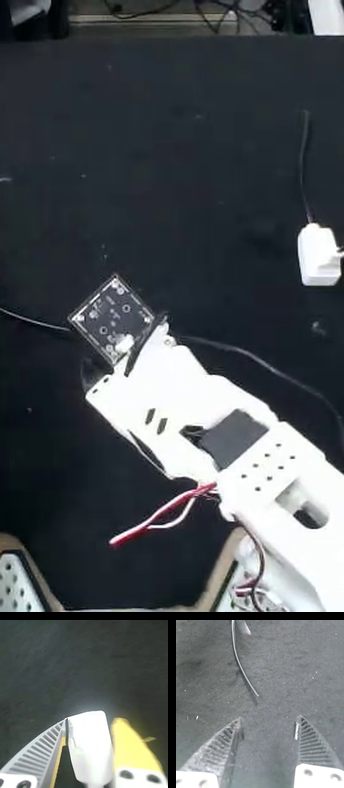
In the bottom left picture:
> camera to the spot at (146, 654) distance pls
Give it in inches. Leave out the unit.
5.8
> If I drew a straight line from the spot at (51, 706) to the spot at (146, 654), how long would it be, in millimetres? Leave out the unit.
99
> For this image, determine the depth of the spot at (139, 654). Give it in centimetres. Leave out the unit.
14.6
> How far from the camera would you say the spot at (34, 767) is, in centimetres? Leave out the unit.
8.0
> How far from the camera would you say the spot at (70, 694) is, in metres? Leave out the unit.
0.131
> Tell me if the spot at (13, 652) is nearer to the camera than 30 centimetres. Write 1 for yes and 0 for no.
1
